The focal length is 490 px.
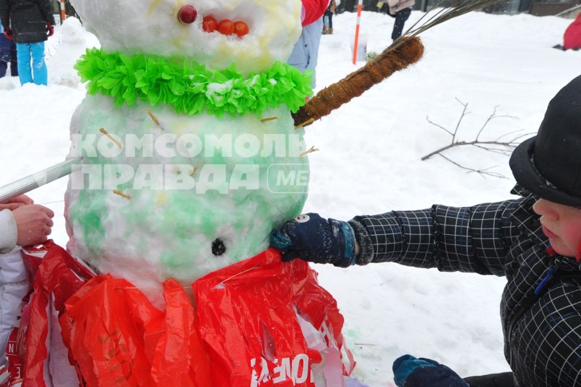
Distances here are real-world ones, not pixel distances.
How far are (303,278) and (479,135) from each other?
327cm

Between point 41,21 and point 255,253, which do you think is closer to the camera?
point 255,253

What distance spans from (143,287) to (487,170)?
2.87 metres

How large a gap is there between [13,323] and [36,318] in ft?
0.53

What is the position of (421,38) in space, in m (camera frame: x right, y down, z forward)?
(0.33, -0.41, 1.35)

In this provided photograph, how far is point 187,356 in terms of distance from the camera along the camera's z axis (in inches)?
42.1

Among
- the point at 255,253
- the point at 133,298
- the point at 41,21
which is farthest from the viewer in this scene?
the point at 41,21

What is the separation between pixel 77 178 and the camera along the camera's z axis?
4.00ft

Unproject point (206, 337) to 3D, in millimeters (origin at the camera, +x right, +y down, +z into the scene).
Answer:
(-194, 321, 1096)

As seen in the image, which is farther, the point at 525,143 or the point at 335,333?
the point at 335,333

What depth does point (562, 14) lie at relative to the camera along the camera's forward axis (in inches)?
374

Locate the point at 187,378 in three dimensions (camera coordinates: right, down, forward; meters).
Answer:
(-0.23, 0.40, 1.07)

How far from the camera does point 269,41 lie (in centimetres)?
118

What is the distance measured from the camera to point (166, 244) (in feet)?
3.71

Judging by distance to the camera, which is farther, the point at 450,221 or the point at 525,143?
the point at 450,221

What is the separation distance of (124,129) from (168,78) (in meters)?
0.18

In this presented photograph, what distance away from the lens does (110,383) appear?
41.4 inches

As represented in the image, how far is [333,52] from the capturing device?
9.20 meters

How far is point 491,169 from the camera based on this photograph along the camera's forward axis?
3.55m

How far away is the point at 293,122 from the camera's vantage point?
1.32 metres

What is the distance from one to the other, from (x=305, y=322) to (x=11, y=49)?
19.3ft

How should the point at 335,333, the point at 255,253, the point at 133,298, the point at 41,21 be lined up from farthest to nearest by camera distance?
the point at 41,21
the point at 335,333
the point at 255,253
the point at 133,298

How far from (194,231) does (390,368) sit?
107 cm
